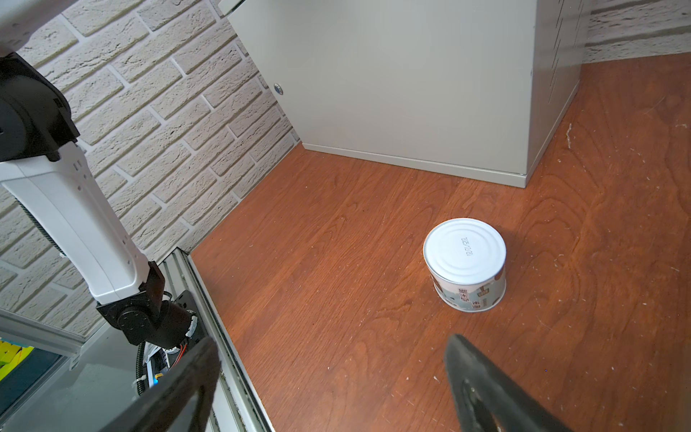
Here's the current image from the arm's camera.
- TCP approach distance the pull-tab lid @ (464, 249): 14.4 centimeters.
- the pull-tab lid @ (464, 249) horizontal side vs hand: Right.
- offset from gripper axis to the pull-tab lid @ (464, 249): 14.1 centimeters to the right, 5.9 centimeters down.
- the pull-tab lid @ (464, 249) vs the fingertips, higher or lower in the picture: Higher.
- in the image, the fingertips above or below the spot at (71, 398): Above.
